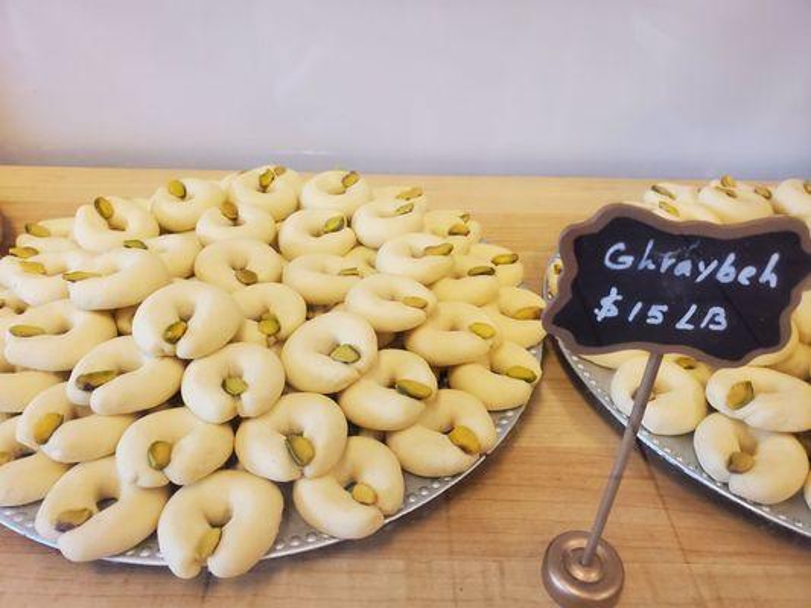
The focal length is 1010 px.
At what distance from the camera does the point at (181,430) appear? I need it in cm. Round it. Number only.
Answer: 39
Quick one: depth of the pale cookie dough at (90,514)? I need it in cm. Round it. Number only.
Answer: 38
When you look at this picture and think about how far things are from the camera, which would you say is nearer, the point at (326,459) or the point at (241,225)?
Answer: point at (326,459)
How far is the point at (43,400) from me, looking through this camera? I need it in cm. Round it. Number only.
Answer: 40
